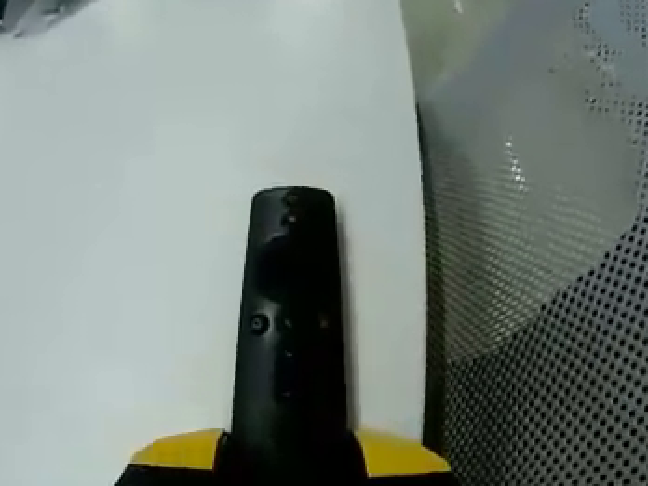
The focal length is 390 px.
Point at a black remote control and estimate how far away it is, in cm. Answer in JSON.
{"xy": [291, 455], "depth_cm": 9.9}
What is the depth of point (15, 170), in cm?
21.6
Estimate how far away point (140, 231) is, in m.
0.181
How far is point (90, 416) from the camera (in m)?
0.126
